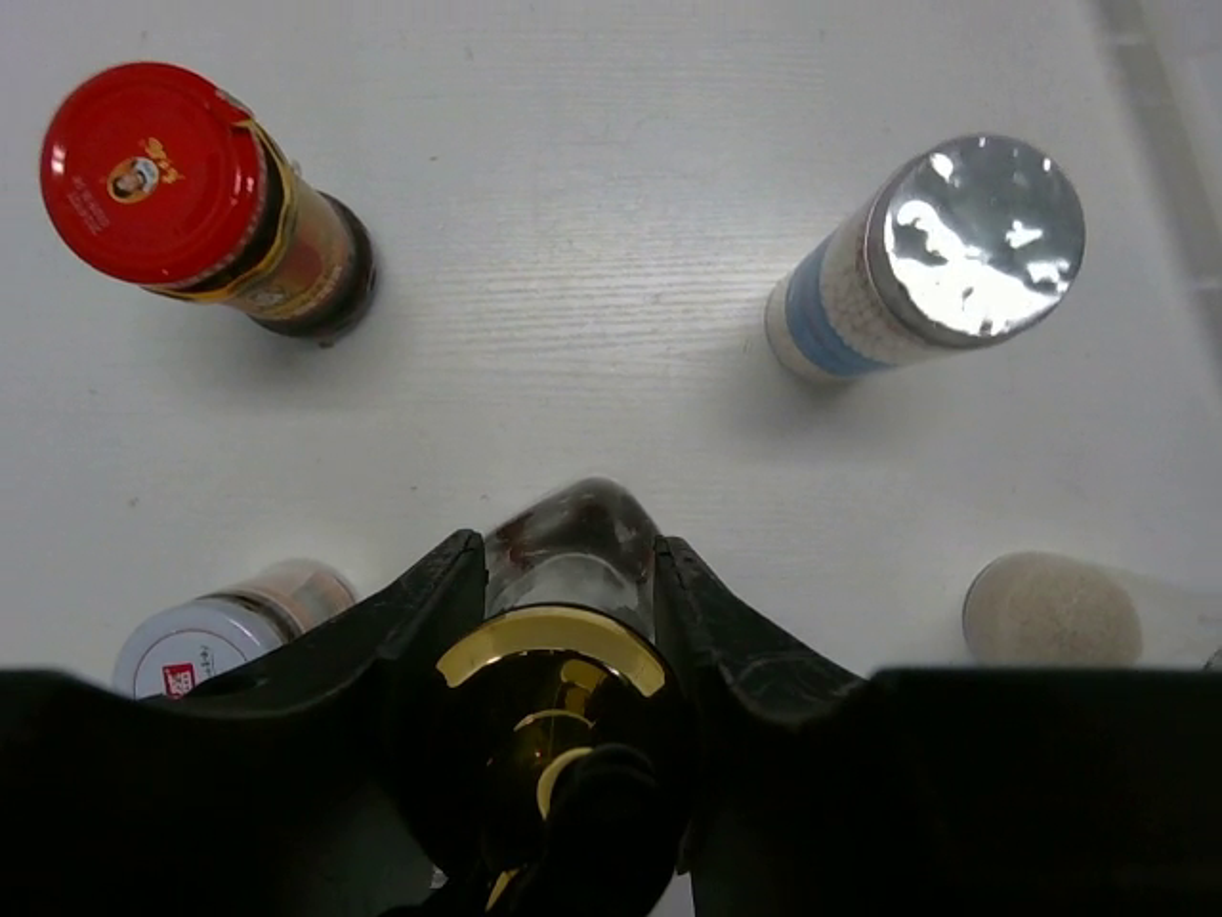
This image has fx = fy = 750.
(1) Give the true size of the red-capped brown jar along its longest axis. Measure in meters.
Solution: 0.129
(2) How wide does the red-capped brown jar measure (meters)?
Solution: 0.060
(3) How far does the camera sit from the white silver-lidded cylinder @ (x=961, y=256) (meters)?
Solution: 0.206
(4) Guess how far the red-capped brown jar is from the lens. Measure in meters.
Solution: 0.219
